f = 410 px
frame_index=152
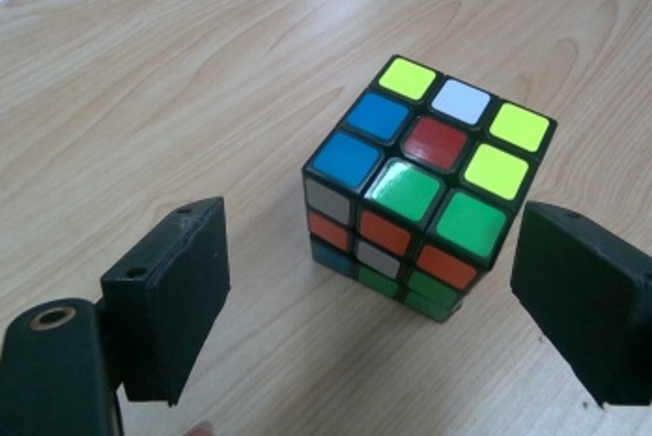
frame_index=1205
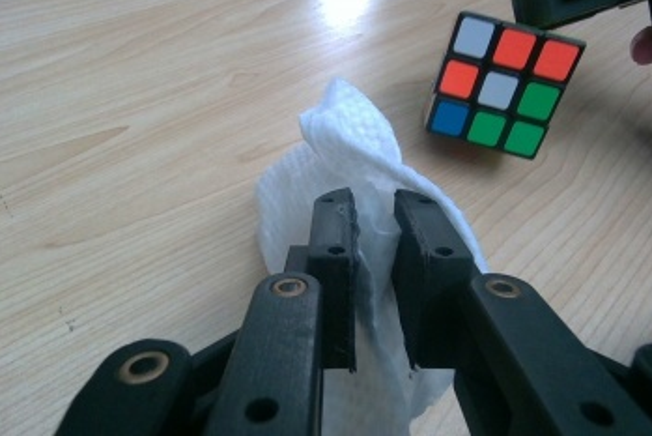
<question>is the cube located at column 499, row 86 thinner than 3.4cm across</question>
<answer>no</answer>
